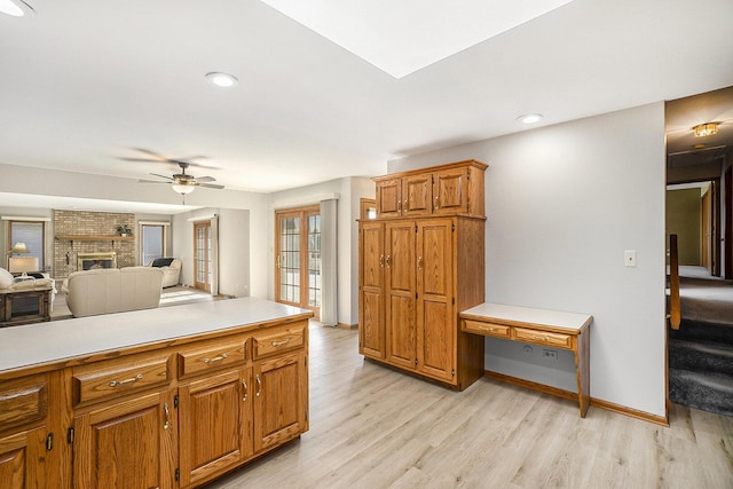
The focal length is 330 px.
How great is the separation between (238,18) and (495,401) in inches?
129

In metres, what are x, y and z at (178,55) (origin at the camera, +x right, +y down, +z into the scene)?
(-1.07, -1.07, 1.87)

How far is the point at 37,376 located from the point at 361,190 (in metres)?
4.50

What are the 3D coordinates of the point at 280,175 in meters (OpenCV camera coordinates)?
(-1.37, -1.09, 5.22)

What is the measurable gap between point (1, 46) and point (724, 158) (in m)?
8.30

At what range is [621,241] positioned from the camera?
2680mm

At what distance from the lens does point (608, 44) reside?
177 centimetres

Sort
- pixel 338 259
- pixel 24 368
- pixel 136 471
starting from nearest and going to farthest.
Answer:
pixel 24 368 < pixel 136 471 < pixel 338 259

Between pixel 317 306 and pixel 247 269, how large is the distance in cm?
209

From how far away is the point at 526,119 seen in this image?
2.85m

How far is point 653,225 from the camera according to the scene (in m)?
2.54

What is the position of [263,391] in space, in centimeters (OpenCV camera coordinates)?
(-62, 89, 200)

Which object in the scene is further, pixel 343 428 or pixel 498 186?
pixel 498 186

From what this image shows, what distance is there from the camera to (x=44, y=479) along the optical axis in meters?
1.31

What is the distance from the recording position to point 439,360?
3.12 m

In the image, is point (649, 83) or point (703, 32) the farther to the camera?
point (649, 83)

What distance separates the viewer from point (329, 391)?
3.08 metres

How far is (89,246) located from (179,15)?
11295 mm

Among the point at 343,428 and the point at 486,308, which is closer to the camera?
the point at 343,428

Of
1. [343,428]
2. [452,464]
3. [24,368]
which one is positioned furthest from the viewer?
[343,428]

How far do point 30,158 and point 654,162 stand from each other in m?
6.53

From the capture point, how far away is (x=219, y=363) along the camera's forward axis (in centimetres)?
181

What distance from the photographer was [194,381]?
5.65ft
